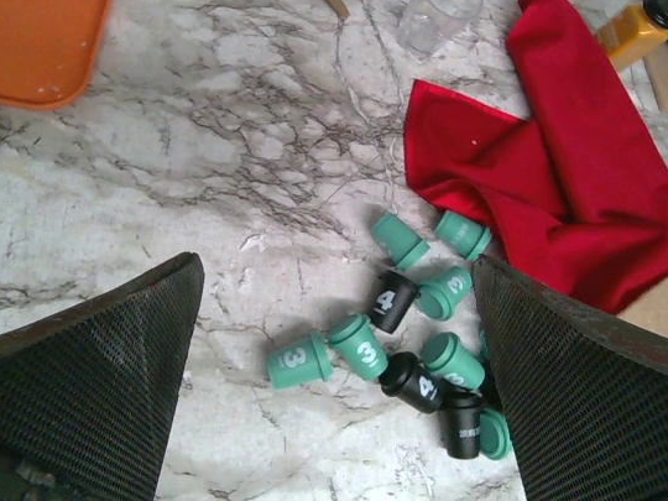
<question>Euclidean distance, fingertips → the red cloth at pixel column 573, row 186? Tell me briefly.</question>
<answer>Around 15.1 in, I'd say.</answer>
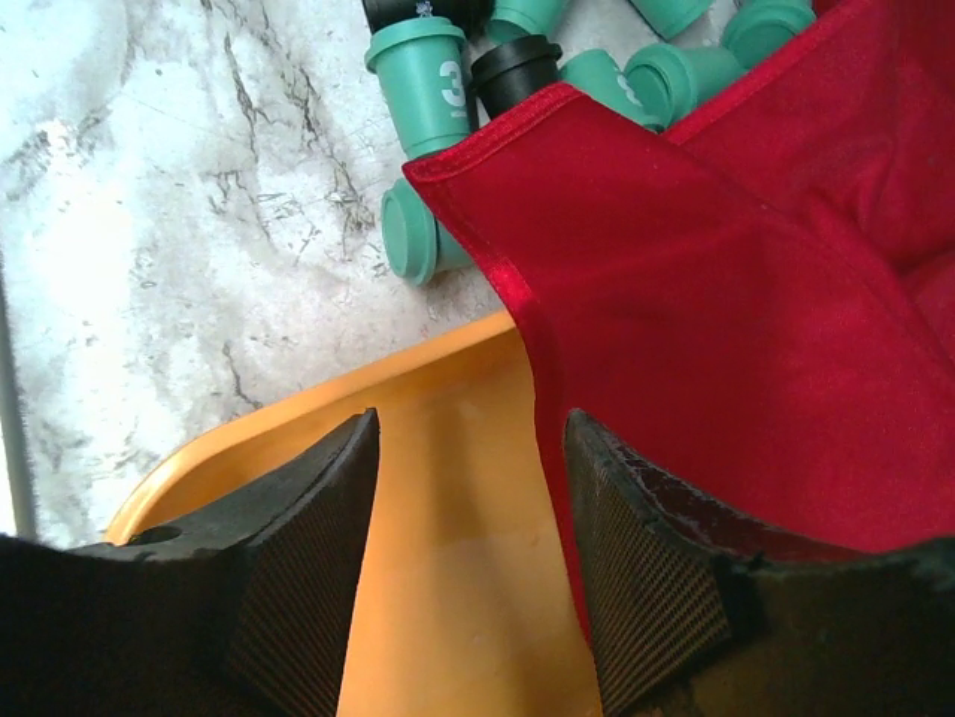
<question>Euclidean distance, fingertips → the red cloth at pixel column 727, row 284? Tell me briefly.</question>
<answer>Around 3.9 in, I'd say.</answer>
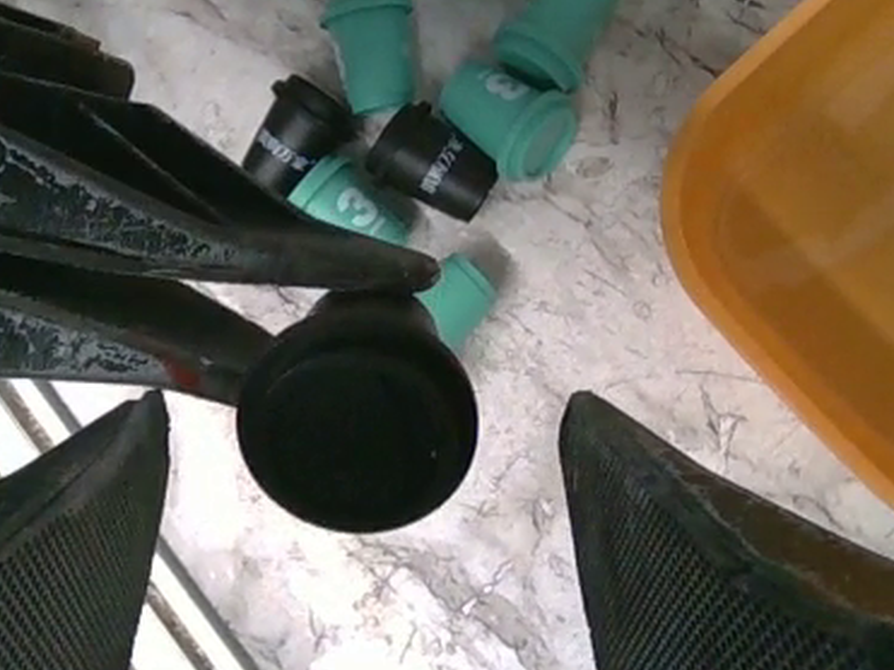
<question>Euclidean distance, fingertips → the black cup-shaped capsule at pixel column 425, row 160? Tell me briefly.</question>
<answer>Around 8.0 in, I'd say.</answer>
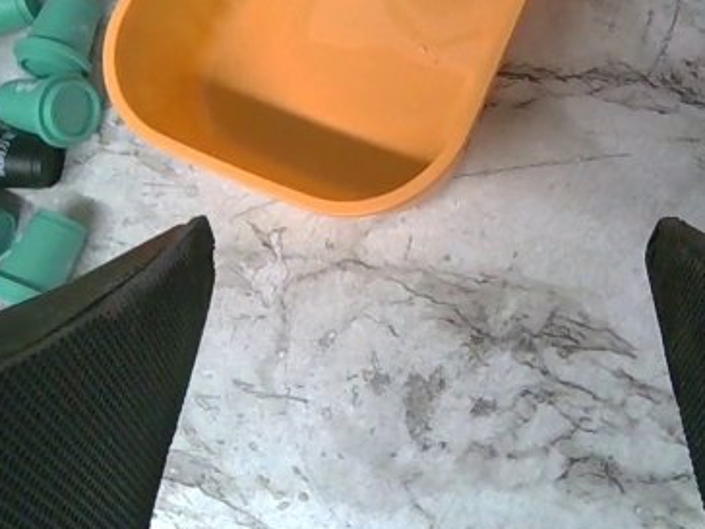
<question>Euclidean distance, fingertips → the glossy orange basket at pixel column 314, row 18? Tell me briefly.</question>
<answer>Around 9.9 in, I'd say.</answer>
